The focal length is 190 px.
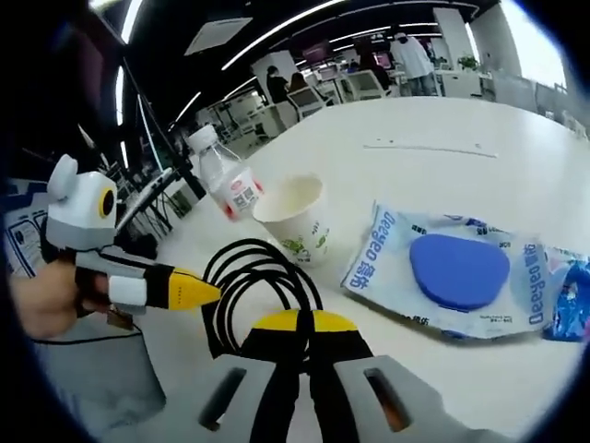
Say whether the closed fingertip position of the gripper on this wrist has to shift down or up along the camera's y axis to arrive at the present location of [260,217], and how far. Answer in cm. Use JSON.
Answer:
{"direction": "up", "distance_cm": 6.2}

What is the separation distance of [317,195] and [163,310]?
0.322 meters

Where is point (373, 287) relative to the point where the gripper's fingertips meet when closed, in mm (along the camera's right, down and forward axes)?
(51, 1, 32)

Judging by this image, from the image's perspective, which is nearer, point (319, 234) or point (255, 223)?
point (319, 234)

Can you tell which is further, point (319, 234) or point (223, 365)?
point (319, 234)

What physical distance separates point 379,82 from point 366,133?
2160 mm

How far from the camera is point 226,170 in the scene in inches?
7.57

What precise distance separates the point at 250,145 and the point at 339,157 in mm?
4533

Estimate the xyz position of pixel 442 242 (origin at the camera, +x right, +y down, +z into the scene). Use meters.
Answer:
(0.138, 0.018, 0.157)

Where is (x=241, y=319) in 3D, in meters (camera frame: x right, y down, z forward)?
(-0.070, 0.109, 0.195)

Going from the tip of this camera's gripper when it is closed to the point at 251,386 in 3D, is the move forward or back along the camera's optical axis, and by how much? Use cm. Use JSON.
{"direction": "back", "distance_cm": 8.4}

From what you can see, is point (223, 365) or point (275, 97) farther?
point (275, 97)

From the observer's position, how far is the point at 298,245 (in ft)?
0.602

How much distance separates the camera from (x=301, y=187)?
196mm

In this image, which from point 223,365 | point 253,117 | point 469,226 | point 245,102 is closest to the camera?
point 223,365

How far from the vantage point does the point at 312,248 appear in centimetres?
19.0

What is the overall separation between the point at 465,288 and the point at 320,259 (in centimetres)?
15.0

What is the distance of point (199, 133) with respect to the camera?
0.551 feet

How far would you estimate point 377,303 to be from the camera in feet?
0.480

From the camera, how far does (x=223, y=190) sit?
0.646 feet

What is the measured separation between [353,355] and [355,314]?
103 mm

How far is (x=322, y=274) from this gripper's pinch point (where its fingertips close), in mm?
77

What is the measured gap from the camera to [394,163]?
11.95 inches

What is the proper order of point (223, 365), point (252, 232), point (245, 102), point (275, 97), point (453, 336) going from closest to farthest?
point (223, 365) < point (453, 336) < point (252, 232) < point (275, 97) < point (245, 102)

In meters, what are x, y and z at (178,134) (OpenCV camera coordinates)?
(-3.307, -2.367, 3.962)

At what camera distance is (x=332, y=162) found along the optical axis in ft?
1.267

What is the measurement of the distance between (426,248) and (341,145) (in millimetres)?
353
